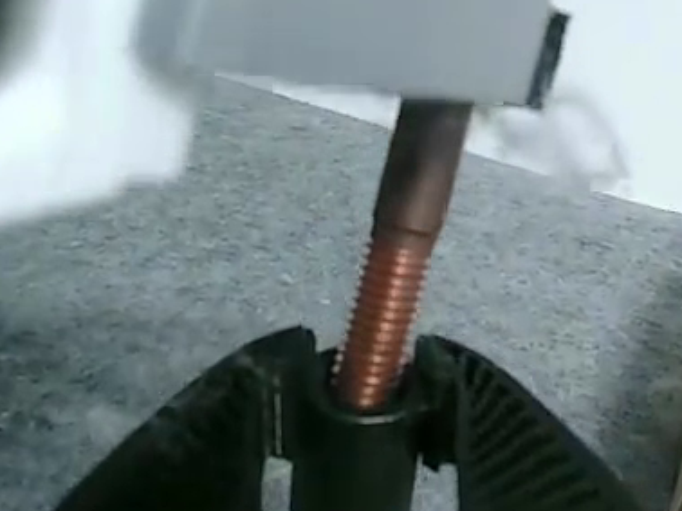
Operator: quick q: the sleeve at 347,481 under 50 millimeters from the cam?
Robot: no
Operator: Does the point at 635,159 or the point at 459,432 sit farther from the camera?
Robot: point at 635,159
Operator: Looking at this photo, what's the depth of the point at 598,163? [mm] Leave out the unit.
Robot: 440
Operator: Which one is more distant from the lens: the point at 520,255 or the point at 603,195?
Robot: point at 603,195
Operator: Find the distance between the point at 562,278 and the camera. [mm] Leave out the unit.
Robot: 361
Operator: Depth of the point at 379,441 from the viewer? [mm] Leave out the unit.
Robot: 114
